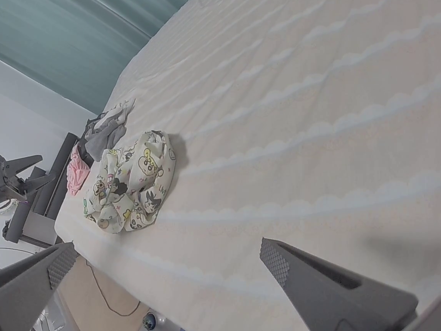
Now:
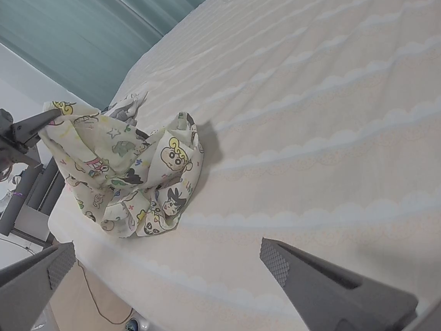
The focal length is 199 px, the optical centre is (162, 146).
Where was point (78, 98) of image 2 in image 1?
[75, 104]
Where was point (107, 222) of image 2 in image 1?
[103, 221]
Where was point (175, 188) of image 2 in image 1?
[150, 190]
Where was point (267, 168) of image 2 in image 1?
[218, 173]
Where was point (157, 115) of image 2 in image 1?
[142, 123]
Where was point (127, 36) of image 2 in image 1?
[115, 41]
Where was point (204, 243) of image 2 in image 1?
[173, 233]
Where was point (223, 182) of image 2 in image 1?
[187, 184]
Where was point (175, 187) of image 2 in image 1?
[150, 190]
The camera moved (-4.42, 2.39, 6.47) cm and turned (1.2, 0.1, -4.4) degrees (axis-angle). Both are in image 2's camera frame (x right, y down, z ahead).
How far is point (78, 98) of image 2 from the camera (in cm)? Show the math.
In image 1: (75, 104)
Lens distortion: too large to triangulate
Depth by eye ≈ 267.3 cm
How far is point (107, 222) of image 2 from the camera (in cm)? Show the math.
In image 1: (103, 221)
Lens distortion: too large to triangulate
Depth by eye ≈ 37.7 cm
